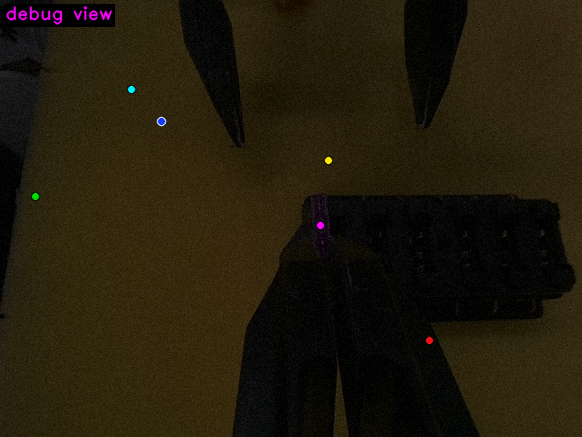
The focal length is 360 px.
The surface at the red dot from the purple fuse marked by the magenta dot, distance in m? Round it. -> 0.05 metres
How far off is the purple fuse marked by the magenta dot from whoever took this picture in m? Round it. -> 0.10 metres
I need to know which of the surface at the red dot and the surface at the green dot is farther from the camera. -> The surface at the green dot
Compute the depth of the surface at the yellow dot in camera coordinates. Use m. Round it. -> 0.16 metres
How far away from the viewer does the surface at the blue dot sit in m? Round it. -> 0.16 metres
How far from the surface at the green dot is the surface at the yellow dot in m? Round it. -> 0.13 metres
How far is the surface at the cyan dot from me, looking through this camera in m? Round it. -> 0.17 metres
